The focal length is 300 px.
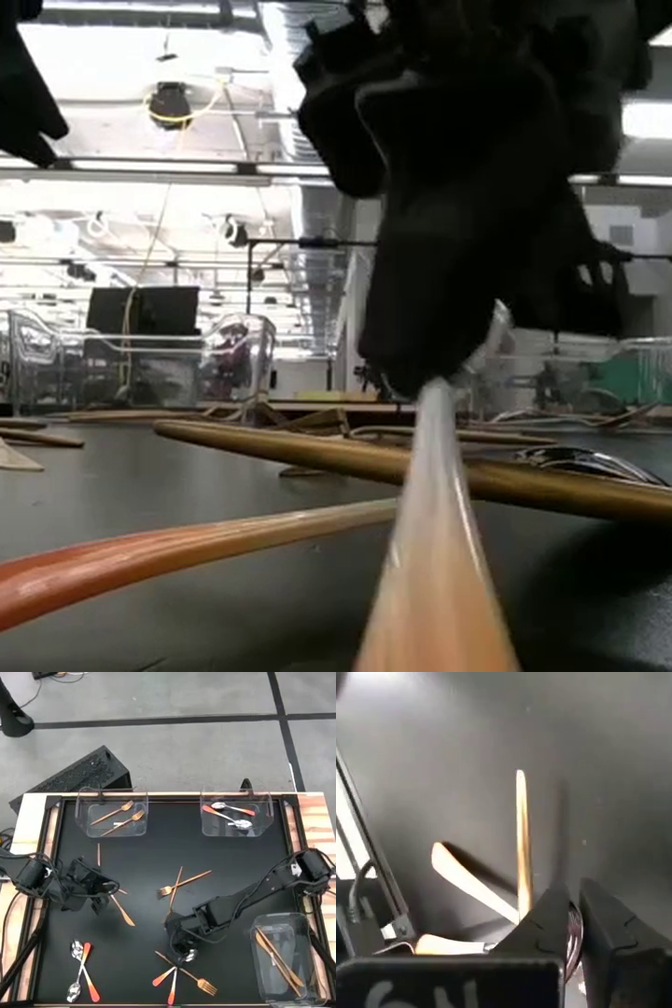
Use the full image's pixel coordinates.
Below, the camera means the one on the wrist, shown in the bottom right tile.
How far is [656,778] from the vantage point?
0.389 ft

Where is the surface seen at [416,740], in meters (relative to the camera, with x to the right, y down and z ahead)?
(-0.054, -0.062, 0.197)

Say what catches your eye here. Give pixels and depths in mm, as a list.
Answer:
- gold stick [522,832]: 148 mm

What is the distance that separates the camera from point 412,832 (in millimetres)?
209

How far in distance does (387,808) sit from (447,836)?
0.194 feet

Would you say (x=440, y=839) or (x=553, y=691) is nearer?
(x=553, y=691)

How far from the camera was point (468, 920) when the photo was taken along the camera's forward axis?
0.188 metres

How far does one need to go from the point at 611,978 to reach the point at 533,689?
0.437ft

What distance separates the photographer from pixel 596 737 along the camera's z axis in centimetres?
13.1

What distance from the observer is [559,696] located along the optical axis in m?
0.140

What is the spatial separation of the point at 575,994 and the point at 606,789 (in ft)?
0.326

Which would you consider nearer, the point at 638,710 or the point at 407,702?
the point at 638,710

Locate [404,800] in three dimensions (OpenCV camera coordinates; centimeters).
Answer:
(-6.5, -2.6, 21.0)

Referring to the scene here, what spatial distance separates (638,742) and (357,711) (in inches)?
7.87

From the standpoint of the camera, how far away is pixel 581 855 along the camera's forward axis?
141mm

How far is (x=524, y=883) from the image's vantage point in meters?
0.149

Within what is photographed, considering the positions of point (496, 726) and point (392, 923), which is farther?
point (392, 923)

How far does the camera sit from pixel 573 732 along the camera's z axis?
0.450 feet
